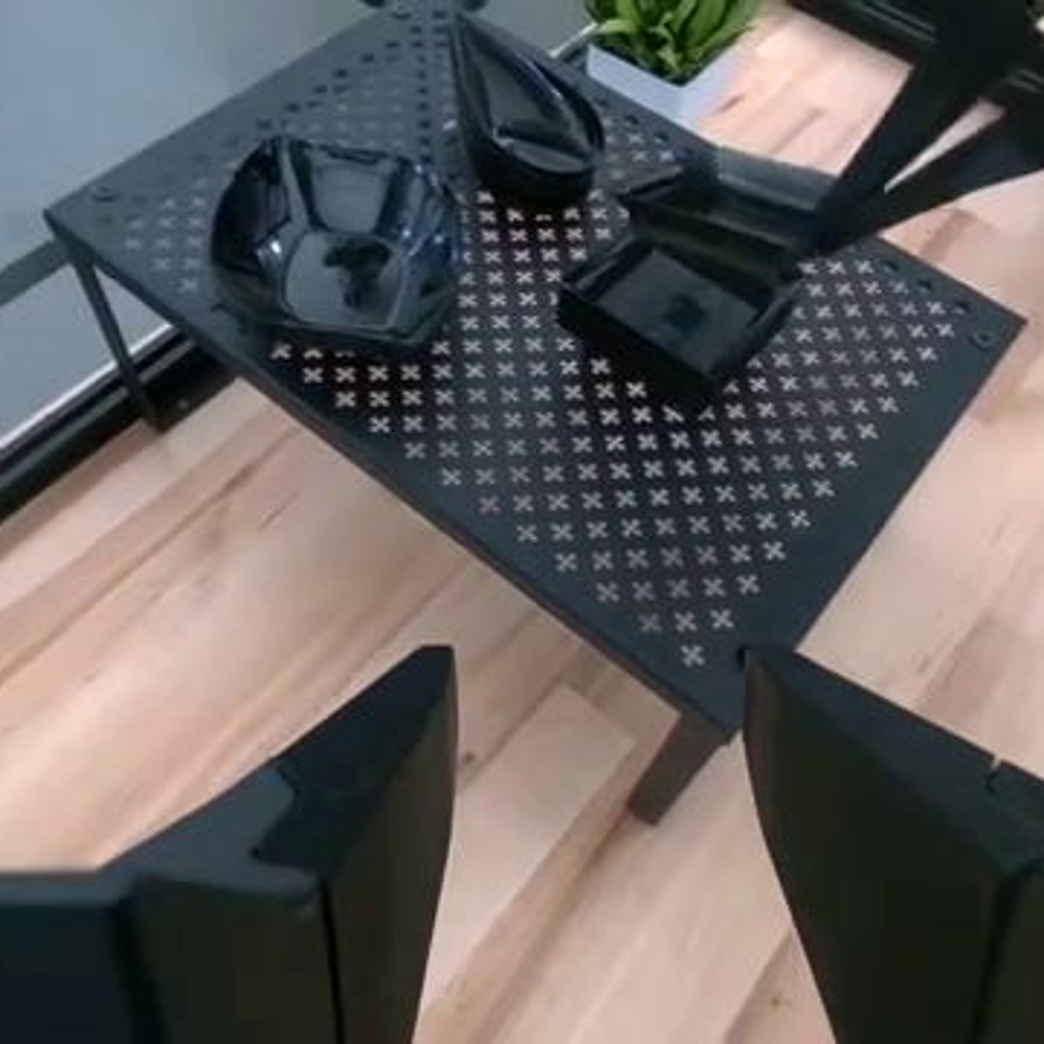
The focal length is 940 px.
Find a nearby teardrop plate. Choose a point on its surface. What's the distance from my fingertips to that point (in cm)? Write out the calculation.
Where the fingertips would meet: pixel (607, 695), depth ≈ 11.0 cm
Nearby teardrop plate: pixel (526, 108), depth ≈ 36.8 cm
Forward = object depth - fingertip depth = 36.8 - 11.0 = 25.8 cm
Right of the fingertips ≈ -0.8 cm
Down from the fingertips ≈ -18.5 cm
Total distance = √(forward² + right² + down²) = √(25.8² + (-0.8)² + (-18.5)²) = 31.8 cm
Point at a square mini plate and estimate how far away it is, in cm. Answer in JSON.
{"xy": [680, 297], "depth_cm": 32.4}
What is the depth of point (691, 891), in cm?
37.9
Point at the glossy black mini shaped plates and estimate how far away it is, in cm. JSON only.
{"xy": [334, 239], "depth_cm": 33.7}
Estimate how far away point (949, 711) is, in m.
0.42
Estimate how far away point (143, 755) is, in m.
0.39
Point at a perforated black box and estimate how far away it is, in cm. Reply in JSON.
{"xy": [546, 436], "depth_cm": 32.2}
